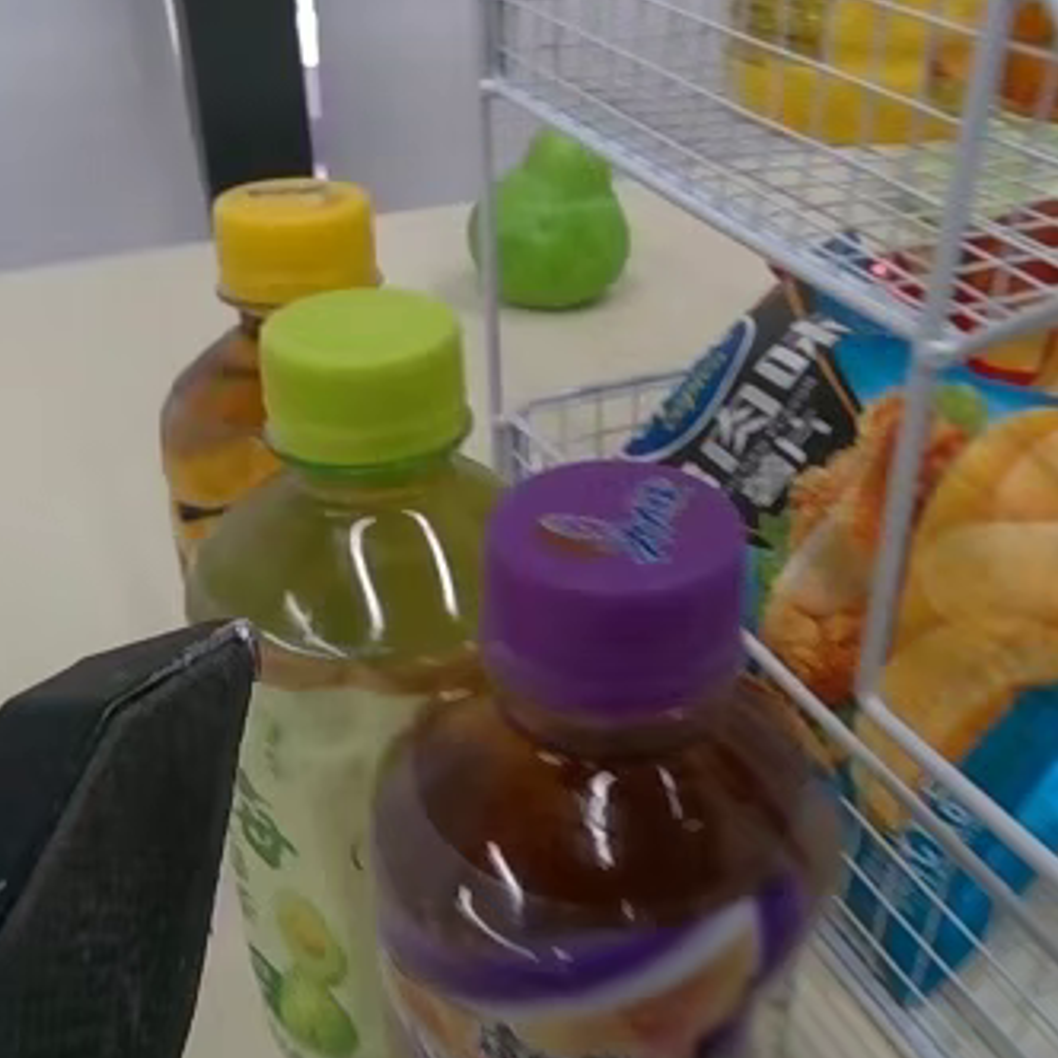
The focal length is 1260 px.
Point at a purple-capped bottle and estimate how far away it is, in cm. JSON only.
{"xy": [597, 890], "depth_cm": 14.0}
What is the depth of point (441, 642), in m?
0.187
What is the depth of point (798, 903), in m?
0.150
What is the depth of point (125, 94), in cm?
76.9
